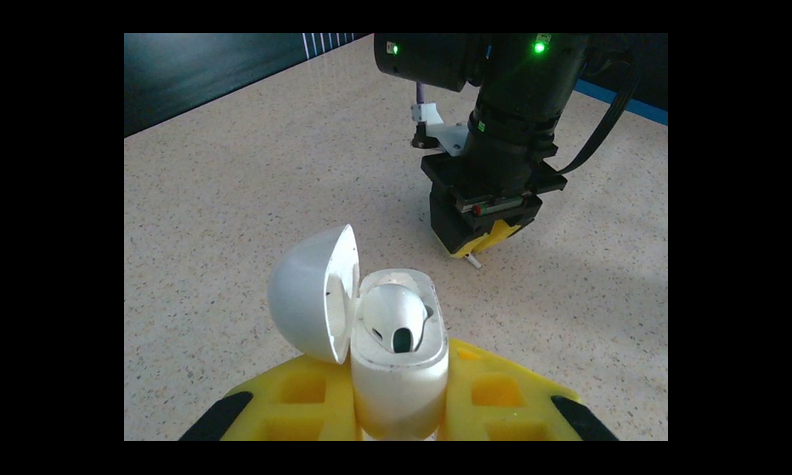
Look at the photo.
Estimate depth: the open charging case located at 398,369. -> 0.064 m
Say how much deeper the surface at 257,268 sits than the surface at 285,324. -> 0.253 m
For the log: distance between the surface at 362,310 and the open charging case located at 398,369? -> 0.018 m
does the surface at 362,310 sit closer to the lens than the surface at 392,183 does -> yes
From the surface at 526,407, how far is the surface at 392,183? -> 0.350 m
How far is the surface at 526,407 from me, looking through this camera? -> 0.062 m
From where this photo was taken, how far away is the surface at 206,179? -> 0.395 m
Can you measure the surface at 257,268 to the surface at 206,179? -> 0.155 m
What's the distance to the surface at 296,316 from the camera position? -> 0.067 m
